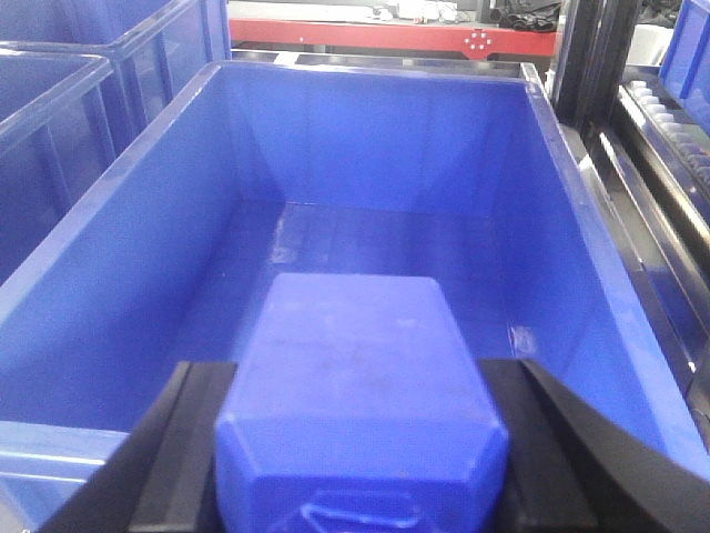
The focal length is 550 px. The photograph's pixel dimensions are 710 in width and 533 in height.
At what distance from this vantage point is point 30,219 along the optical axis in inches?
19.64

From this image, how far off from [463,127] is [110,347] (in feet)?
1.394

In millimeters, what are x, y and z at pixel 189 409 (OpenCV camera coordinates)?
(-27, 26, 89)

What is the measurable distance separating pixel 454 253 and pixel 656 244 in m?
0.247

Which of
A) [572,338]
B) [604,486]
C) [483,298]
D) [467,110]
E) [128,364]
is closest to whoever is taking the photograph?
[604,486]

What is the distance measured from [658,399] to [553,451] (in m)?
0.218

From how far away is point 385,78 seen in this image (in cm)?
59.6

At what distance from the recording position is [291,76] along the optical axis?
0.601m

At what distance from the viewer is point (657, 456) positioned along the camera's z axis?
0.075m

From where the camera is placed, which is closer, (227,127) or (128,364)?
(128,364)

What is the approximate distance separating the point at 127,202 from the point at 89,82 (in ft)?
0.802

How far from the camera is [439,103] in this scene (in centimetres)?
60.6

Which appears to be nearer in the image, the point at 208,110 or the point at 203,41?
the point at 208,110

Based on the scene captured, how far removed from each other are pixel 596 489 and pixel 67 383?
1.145 feet

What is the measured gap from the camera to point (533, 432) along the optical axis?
0.085m

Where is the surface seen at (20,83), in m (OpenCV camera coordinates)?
(-0.374, -0.184, 0.619)

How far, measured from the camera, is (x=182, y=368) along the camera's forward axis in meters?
0.102

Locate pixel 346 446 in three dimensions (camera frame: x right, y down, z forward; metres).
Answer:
(-0.001, 0.025, 0.070)

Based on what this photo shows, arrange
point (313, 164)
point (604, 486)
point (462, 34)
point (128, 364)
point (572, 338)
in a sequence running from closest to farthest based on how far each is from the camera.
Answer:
point (604, 486) → point (572, 338) → point (128, 364) → point (313, 164) → point (462, 34)

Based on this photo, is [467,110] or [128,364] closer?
[128,364]

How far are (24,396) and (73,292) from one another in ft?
0.225

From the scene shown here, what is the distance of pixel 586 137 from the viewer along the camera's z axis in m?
0.801

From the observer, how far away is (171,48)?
0.778 meters
